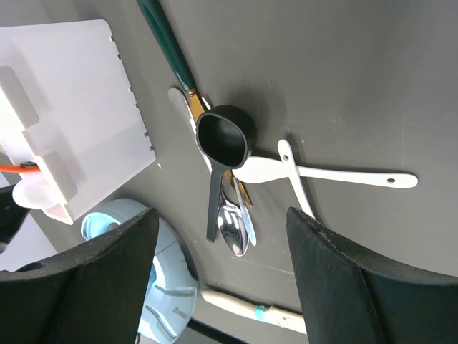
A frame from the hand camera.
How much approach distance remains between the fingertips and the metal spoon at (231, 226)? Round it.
6 centimetres

